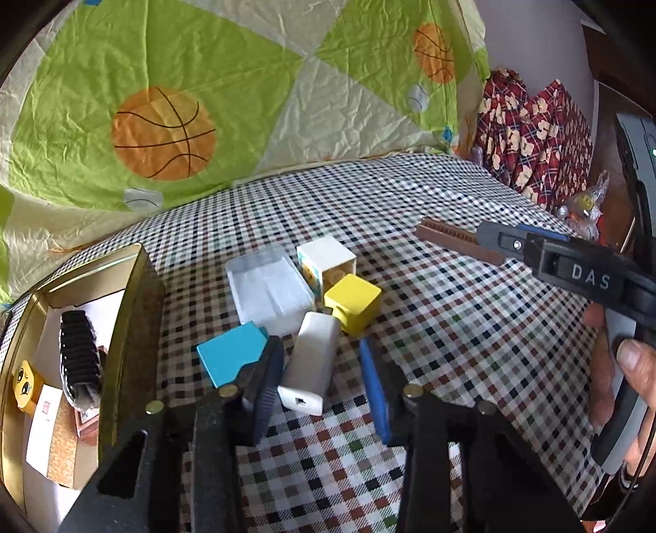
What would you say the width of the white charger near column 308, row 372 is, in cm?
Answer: 2.2 cm.
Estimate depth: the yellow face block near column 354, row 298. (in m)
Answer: 0.161 m.
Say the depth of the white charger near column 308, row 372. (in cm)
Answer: 11.3 cm.
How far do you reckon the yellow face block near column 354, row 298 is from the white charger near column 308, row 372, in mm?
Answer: 63 mm.
